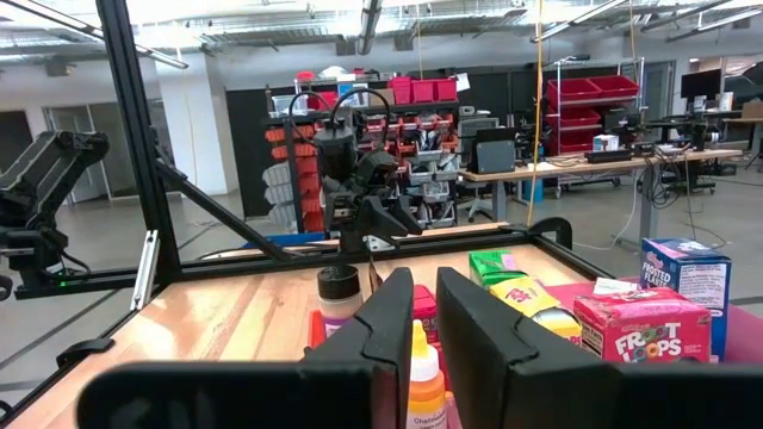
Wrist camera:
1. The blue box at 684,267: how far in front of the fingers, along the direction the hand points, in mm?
About 207 mm.
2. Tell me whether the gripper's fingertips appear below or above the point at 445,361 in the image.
Above.
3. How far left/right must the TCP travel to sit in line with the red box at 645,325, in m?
Right: 0.166 m.
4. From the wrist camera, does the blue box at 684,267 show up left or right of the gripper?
Right.
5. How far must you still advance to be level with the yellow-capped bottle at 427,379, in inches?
About 4.7 in.
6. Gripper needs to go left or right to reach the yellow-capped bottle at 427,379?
Right.
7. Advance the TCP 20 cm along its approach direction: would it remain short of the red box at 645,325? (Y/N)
N.
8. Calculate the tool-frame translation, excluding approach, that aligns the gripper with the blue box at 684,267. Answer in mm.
Right: 255 mm, down: 105 mm.
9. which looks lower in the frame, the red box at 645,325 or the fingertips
The red box at 645,325.
